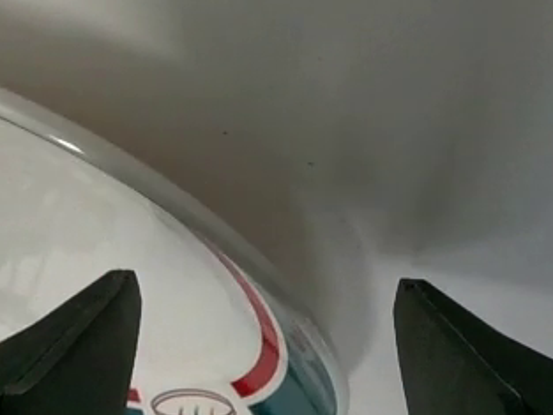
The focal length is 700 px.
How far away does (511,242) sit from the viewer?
14.2 centimetres

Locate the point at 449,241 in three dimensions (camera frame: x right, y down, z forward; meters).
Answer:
(0.036, 0.007, 0.147)

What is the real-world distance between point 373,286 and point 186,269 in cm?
4.9

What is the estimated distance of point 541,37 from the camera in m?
0.102

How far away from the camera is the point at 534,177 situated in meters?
0.125

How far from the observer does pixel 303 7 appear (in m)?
0.110

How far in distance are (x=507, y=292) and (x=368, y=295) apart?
3.4 cm

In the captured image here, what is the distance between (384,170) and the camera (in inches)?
5.31

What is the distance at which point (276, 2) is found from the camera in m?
0.111

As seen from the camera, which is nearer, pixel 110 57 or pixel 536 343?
pixel 110 57

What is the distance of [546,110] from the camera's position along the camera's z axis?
113 mm

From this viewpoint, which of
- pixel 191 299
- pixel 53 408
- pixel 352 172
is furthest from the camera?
pixel 191 299

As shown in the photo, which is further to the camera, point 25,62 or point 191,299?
point 191,299

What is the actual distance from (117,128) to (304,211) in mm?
44

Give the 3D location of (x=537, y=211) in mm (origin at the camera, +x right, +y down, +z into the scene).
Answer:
(50, 1, 132)

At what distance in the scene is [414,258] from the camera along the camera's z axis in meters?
0.155

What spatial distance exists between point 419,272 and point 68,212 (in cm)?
8.7

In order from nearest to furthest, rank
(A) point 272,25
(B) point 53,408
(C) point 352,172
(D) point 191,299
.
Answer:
(B) point 53,408 < (A) point 272,25 < (C) point 352,172 < (D) point 191,299

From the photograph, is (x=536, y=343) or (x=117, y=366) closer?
(x=117, y=366)

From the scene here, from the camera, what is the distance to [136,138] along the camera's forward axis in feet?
0.490

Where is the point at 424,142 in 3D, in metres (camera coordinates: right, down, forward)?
(0.027, -0.012, 0.126)

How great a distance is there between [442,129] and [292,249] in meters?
0.056
